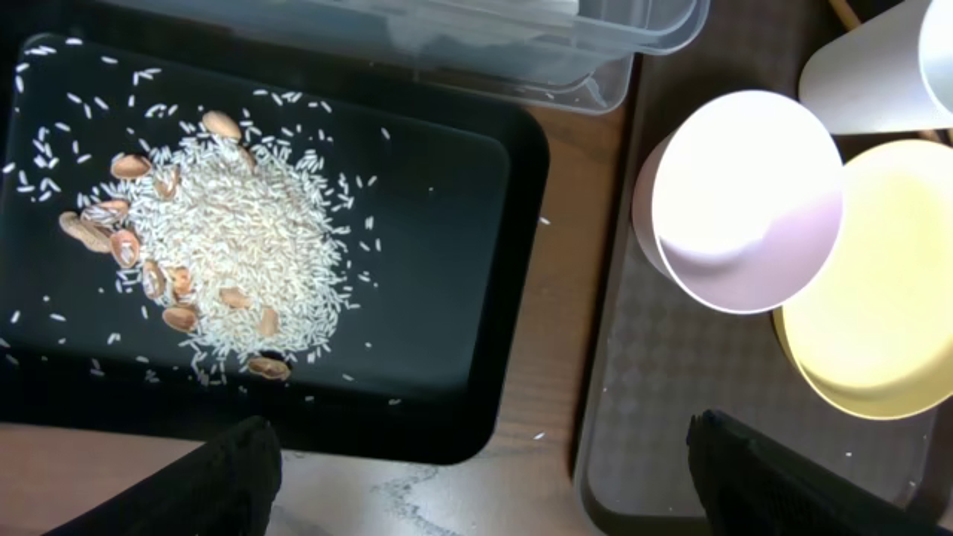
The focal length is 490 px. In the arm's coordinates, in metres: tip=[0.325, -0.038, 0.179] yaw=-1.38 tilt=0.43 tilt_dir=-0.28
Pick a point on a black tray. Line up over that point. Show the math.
Black tray: at (445, 224)
Spot straight below the gripper: (411, 303)
Gap right in the picture ≈ 0.019 m
Gap up in the picture ≈ 0.045 m
Picture right, in the arm's axes = (cos(yaw), sin(yaw)) = (cos(-1.38), sin(-1.38)) = (0.190, -0.982)
Picture up, in the arm's axes = (-sin(yaw), cos(yaw)) = (0.982, 0.190)
Move = gap right · picture right + gap up · picture up = 0.019 · (0.190, -0.982) + 0.045 · (0.982, 0.190) = (0.048, -0.010) m
Target = tip + move = (0.325, -0.038) + (0.048, -0.010) = (0.373, -0.048) m
Distance to move = √(0.048² + (-0.010)²) = 0.049 m
Lined up before moving (within 0.02 m)? 0.049 ≥ 0.02, so no
